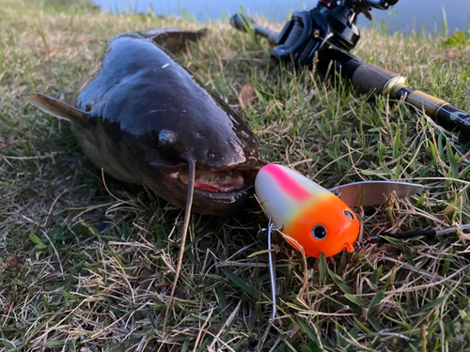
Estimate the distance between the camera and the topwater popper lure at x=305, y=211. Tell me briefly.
That's 21.5 cm.

